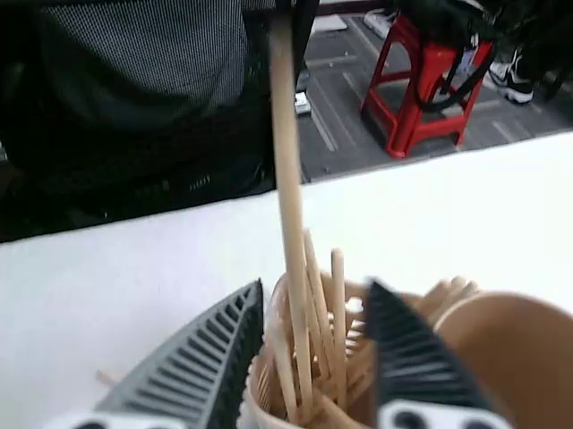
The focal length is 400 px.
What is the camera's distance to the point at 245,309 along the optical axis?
0.111m

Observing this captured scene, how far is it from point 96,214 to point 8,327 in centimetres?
38.7

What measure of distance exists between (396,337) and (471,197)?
0.390 metres

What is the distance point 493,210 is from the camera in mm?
435

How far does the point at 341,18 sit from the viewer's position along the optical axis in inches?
86.05

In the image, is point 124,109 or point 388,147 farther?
point 388,147

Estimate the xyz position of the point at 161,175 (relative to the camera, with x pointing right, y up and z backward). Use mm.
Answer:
(-218, 69, -700)

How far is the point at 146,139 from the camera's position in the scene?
63.6 cm

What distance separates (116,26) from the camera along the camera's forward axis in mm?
478

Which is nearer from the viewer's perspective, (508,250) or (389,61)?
(508,250)

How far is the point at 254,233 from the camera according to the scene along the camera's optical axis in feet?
1.344

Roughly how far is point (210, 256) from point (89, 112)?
12.94 inches

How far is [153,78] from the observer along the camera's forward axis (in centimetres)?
54.8

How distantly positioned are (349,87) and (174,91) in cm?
136.2

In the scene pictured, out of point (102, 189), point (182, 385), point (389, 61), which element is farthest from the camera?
point (389, 61)

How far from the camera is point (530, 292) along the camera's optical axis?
1.238ft

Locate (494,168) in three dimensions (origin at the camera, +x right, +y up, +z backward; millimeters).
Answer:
(241, 55, -473)
